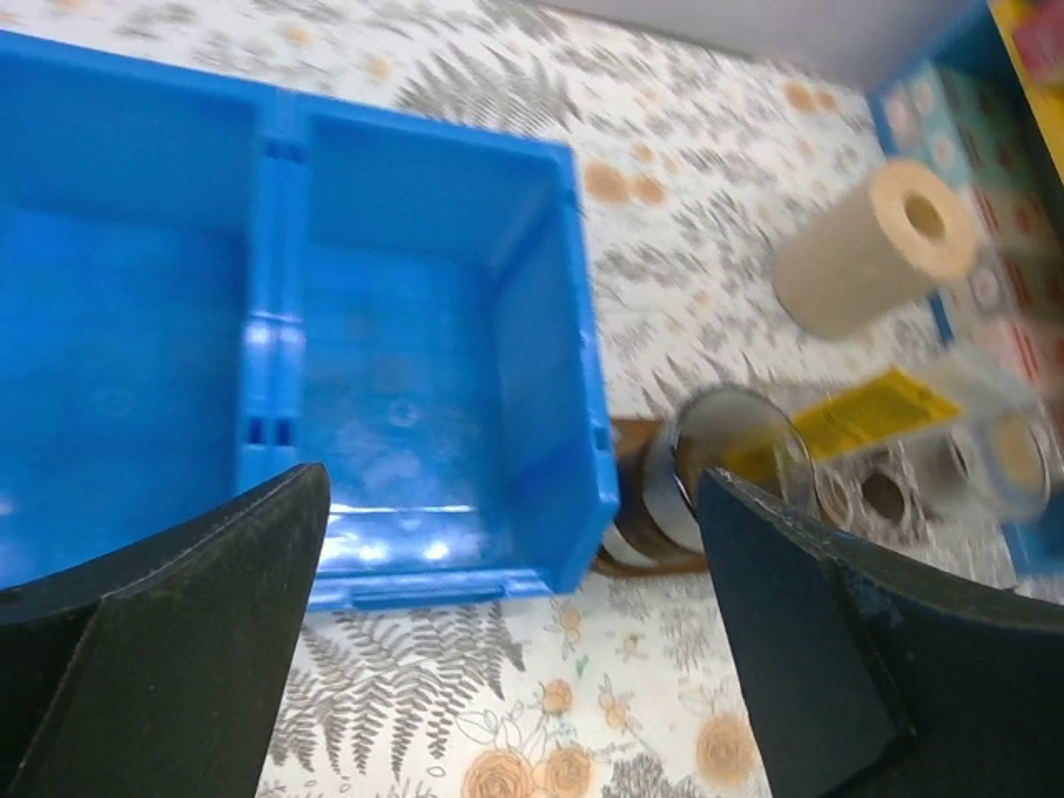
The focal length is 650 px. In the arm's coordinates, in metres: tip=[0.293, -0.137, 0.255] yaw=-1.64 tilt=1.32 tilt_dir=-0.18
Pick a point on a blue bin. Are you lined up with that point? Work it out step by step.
Blue bin: at (260, 278)
Going straight down, the gripper lands at: (365, 587)
Offset right in the picture: about -0.067 m
Offset up in the picture: about 0.115 m
Picture right, in the arm's axes = (cos(yaw), sin(yaw)) = (cos(-1.64), sin(-1.64)) = (-0.069, -0.998)
Picture up, in the arm's axes = (-sin(yaw), cos(yaw)) = (0.998, -0.069)
Move = offset right * picture right + offset up * picture up = -0.067 * (-0.069, -0.998) + 0.115 * (0.998, -0.069) = (0.119, 0.059) m
New position = tip + move = (0.293, -0.137) + (0.119, 0.059) = (0.412, -0.078) m
Length of the move = sqrt(0.119^2 + 0.059^2) = 0.133 m
Lined up (within 0.02 m)? 0.133 >= 0.02, so no
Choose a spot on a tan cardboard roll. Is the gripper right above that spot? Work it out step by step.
Tan cardboard roll: at (895, 240)
Going straight down, the gripper lands at: (365, 587)
Offset right in the picture: about 0.332 m
Offset up in the picture: about 0.250 m
Picture right, in the arm's axes = (cos(yaw), sin(yaw)) = (cos(-1.64), sin(-1.64)) = (-0.069, -0.998)
Picture up, in the arm's axes = (-sin(yaw), cos(yaw)) = (0.998, -0.069)
Move = offset right * picture right + offset up * picture up = 0.332 * (-0.069, -0.998) + 0.250 * (0.998, -0.069) = (0.227, -0.349) m
New position = tip + move = (0.293, -0.137) + (0.227, -0.349) = (0.520, -0.486) m
Length of the move = sqrt(0.227^2 + (-0.349)^2) = 0.416 m
Lined up (within 0.02 m)? 0.416 >= 0.02, so no
